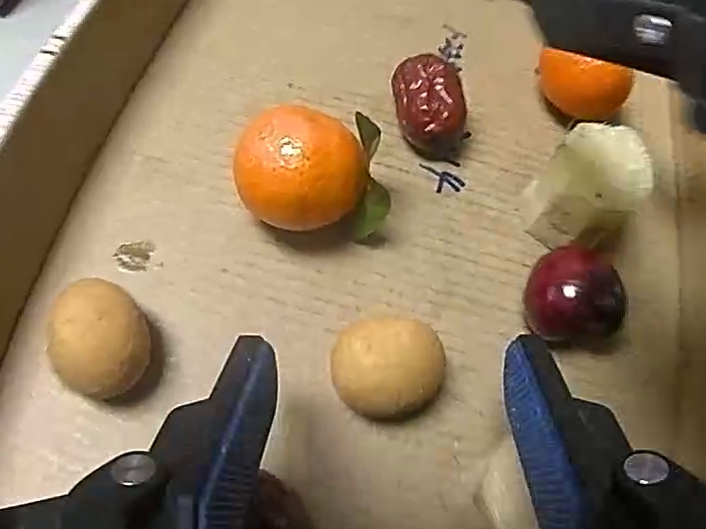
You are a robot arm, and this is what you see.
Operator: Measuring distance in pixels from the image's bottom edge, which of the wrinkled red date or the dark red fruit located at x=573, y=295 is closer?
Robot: the dark red fruit
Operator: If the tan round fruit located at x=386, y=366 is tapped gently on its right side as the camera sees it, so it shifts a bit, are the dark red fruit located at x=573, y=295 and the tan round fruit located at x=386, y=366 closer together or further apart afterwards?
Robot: further apart
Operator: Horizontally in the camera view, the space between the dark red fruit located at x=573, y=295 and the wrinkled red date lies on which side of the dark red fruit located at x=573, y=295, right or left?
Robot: left
